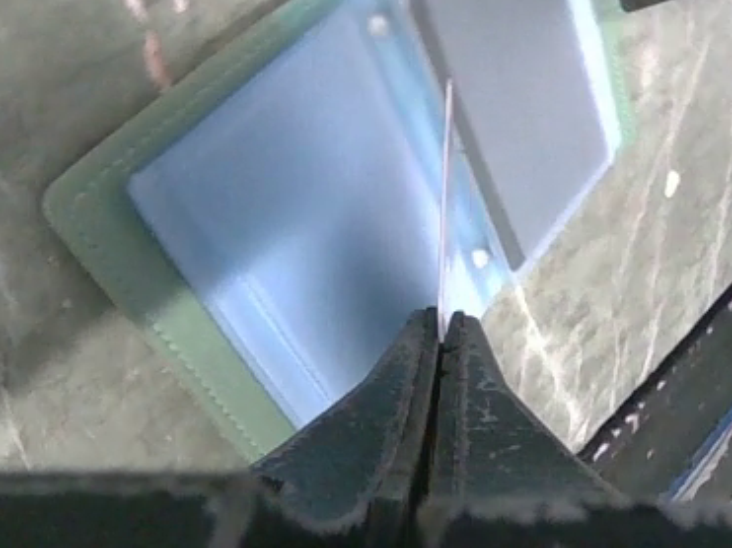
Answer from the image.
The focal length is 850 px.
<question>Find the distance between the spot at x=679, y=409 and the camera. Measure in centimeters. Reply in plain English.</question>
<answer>From the lens, the spot at x=679, y=409 is about 35.1cm away.</answer>
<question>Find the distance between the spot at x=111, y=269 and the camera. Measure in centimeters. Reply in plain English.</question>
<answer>From the lens, the spot at x=111, y=269 is about 16.6cm away.</answer>
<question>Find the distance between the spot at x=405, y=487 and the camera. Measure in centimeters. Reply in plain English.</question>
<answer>From the lens, the spot at x=405, y=487 is about 7.7cm away.</answer>
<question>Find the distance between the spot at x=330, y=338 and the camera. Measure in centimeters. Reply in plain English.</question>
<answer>From the lens, the spot at x=330, y=338 is about 19.7cm away.</answer>
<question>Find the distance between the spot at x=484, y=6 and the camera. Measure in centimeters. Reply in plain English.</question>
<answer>From the lens, the spot at x=484, y=6 is about 20.1cm away.</answer>
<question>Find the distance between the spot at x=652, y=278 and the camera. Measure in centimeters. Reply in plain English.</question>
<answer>From the lens, the spot at x=652, y=278 is about 30.9cm away.</answer>
